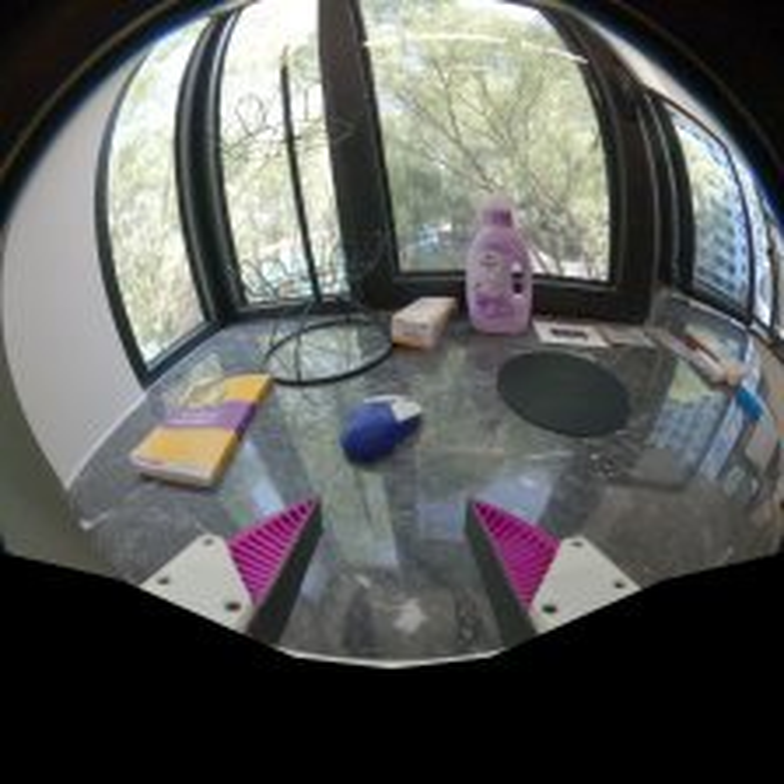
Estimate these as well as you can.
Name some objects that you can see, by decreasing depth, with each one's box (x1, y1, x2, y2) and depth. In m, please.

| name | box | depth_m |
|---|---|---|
| black wire stand | [262, 49, 396, 385] | 0.578 |
| white card | [532, 318, 609, 346] | 0.562 |
| orange and white box | [392, 298, 455, 350] | 0.514 |
| purple detergent bottle | [466, 192, 532, 332] | 0.473 |
| round black mouse pad | [497, 354, 630, 438] | 0.388 |
| yellow and purple book | [130, 374, 273, 486] | 0.364 |
| blue computer mouse | [340, 396, 420, 458] | 0.328 |

